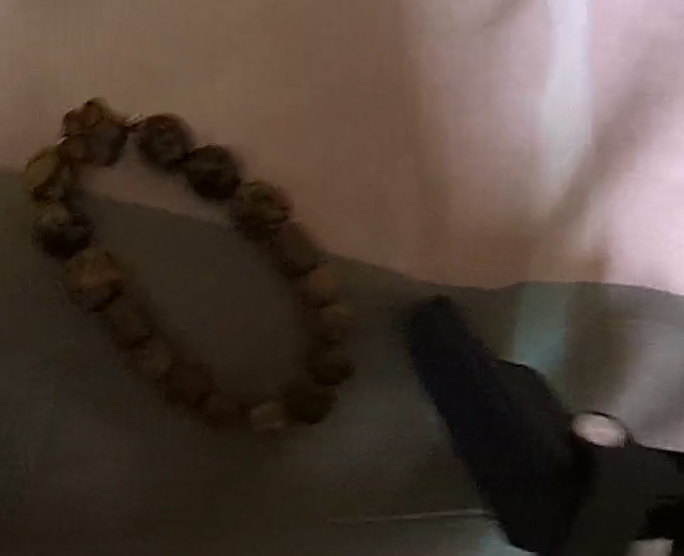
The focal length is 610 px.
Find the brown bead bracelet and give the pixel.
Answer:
(192,274)

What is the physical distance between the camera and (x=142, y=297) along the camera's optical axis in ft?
0.366

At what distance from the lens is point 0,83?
113 millimetres

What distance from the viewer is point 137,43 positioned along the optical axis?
121 millimetres

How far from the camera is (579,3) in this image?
0.145m

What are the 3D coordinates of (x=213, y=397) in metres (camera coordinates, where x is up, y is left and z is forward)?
(-0.022, 0.022, 0.109)

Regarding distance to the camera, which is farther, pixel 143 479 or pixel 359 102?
pixel 359 102

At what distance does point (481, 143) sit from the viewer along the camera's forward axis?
0.131 metres

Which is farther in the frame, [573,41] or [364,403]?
[573,41]

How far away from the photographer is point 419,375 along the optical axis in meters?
0.119

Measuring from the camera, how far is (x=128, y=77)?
0.390 feet

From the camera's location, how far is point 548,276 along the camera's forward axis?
5.03 inches

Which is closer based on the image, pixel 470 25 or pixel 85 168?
pixel 85 168

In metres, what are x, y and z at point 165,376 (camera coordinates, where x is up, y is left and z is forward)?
(-0.019, 0.031, 0.108)

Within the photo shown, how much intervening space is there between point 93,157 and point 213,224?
28mm

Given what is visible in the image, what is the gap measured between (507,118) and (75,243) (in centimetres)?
9.8

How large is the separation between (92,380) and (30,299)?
20mm

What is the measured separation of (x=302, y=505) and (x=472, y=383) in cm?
3.9
